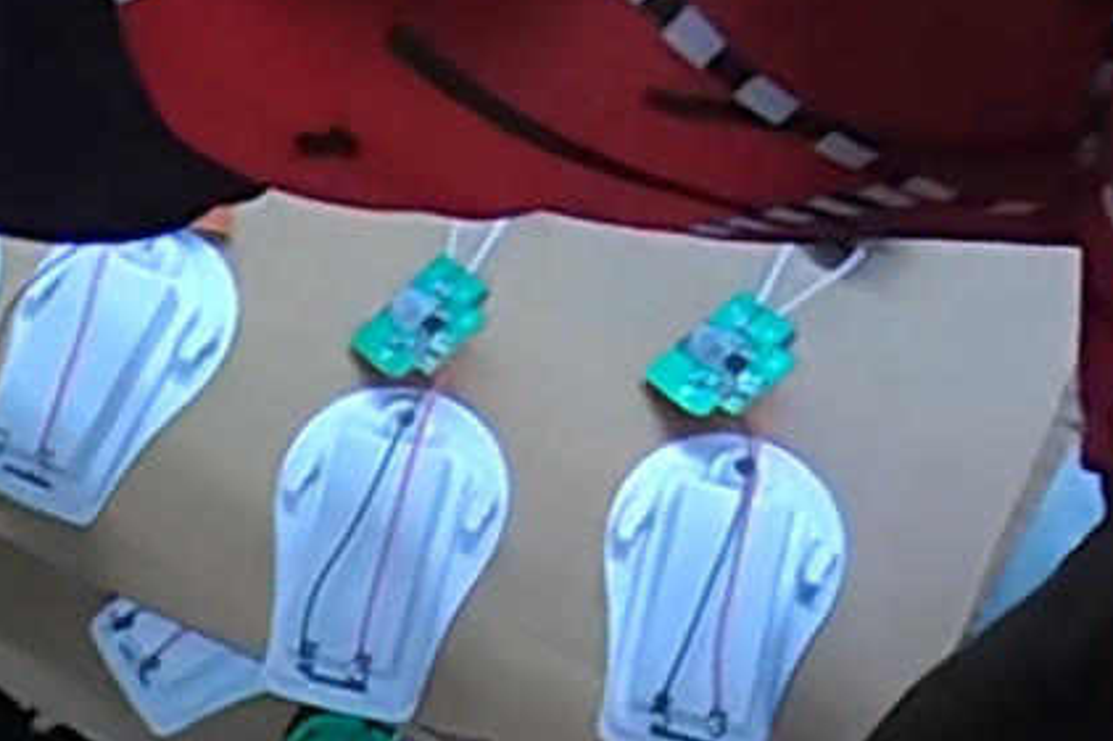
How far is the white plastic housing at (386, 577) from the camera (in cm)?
41.1
